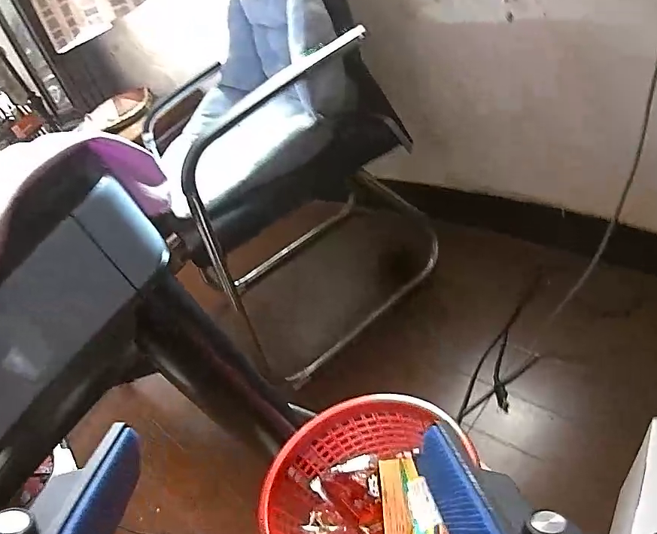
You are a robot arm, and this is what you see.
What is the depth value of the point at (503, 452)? around 72.5 cm
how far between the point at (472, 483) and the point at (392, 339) around 94.3 cm
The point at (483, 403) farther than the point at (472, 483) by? around 72.4 cm
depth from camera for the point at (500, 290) around 98.9 cm
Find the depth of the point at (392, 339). around 101.9 cm
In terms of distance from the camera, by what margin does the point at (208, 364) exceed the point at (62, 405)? around 8.6 cm
